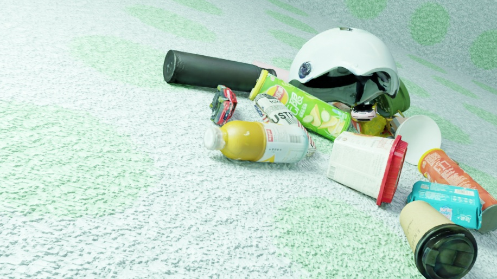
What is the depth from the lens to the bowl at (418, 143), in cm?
118.7
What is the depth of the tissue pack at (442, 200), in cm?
90.8
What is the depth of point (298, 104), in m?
1.027
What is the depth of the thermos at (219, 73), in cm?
108.1
